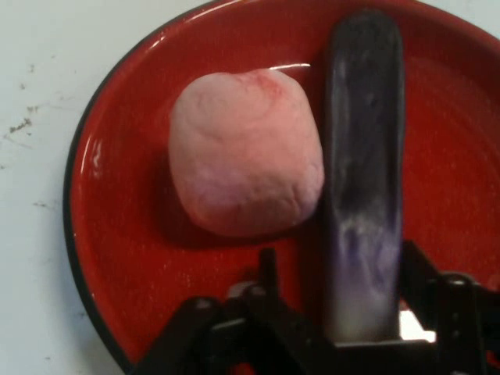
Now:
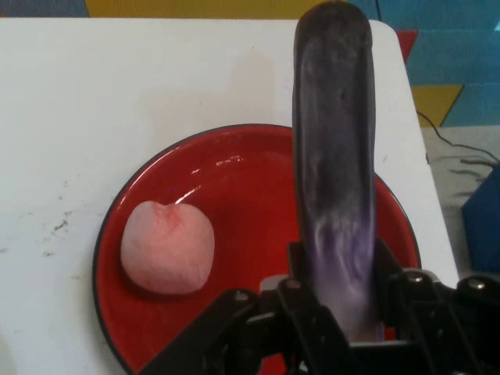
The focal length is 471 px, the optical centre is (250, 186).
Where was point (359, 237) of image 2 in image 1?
moved
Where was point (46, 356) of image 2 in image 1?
out of view
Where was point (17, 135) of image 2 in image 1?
out of view
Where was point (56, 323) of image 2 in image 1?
[4, 277]
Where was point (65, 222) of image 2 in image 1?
[27, 121]
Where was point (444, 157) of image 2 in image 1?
hidden
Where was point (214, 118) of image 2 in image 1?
out of view
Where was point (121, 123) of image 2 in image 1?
out of view
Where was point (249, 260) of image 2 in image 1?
hidden
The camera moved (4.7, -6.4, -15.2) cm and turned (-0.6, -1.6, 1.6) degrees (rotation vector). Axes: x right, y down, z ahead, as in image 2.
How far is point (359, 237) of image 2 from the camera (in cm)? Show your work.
Same point in image 1: it moved, so can't triangulate
Depth by eye ≈ 17.4 cm
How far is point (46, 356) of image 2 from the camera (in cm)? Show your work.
Same point in image 1: out of view, so can't triangulate
Depth by eye ≈ 35.0 cm
